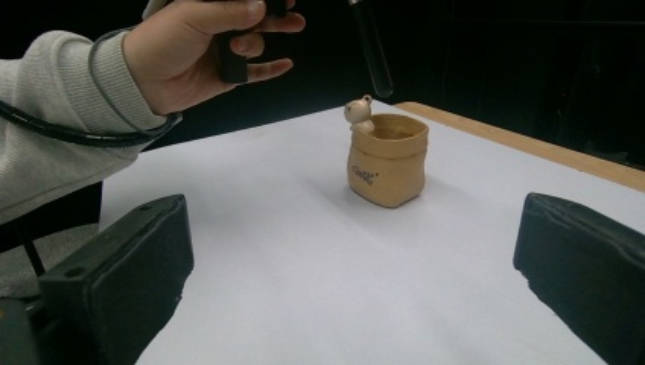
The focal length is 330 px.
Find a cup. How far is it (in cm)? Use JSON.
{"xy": [387, 160], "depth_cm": 31.7}
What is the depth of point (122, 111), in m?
0.27
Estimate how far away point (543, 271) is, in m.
0.08
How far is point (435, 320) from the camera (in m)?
0.22
